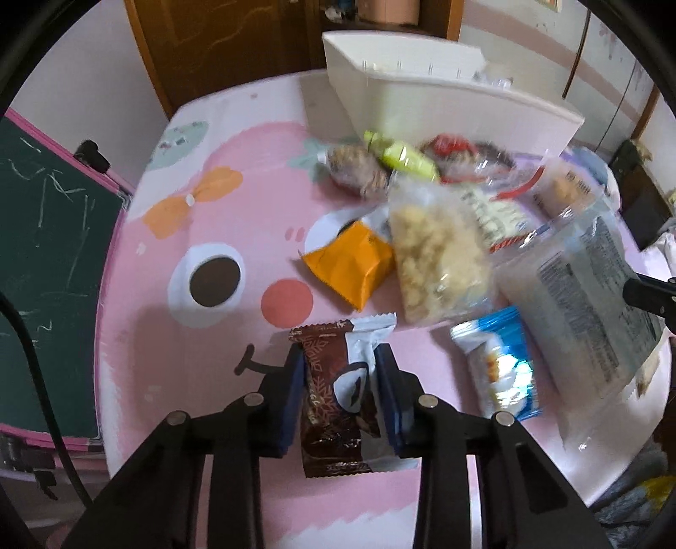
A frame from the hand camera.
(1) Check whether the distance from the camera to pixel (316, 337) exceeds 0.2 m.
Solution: No.
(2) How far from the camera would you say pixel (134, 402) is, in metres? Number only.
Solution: 0.133
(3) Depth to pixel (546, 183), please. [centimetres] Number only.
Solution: 16.7
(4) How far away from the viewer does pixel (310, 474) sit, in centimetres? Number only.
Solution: 8.5
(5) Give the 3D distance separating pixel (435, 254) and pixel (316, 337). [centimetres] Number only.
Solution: 7.5
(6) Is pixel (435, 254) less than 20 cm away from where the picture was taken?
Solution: Yes.
